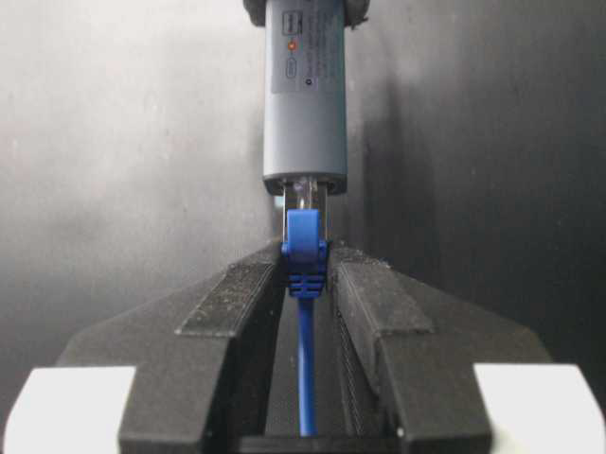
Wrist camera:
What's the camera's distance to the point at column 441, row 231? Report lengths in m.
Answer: The point at column 441, row 231 sits about 0.23 metres away.
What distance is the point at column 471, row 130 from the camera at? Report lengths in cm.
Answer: 25 centimetres.
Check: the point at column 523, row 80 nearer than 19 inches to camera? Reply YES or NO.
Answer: YES
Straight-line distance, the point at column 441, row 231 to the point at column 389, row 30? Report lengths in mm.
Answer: Around 93 millimetres.
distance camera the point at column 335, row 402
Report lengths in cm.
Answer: 21 centimetres, roughly.
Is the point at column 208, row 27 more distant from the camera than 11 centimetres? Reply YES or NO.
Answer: YES
